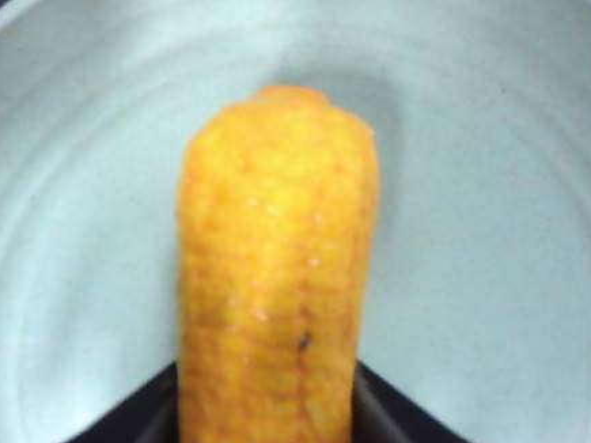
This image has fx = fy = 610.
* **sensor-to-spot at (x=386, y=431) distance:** 10 cm
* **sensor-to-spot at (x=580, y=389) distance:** 15 cm
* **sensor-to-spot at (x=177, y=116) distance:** 14 cm
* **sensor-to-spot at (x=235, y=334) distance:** 10 cm
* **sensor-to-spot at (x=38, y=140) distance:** 14 cm
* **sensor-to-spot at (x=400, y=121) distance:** 15 cm
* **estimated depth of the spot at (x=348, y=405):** 11 cm
